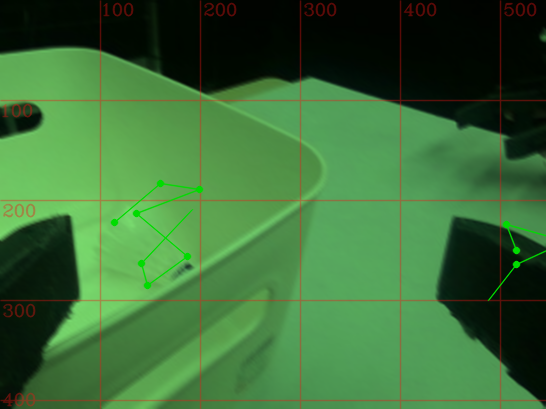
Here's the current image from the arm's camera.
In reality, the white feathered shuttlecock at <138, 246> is 6 cm wide.
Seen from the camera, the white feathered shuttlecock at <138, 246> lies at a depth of 27 cm.
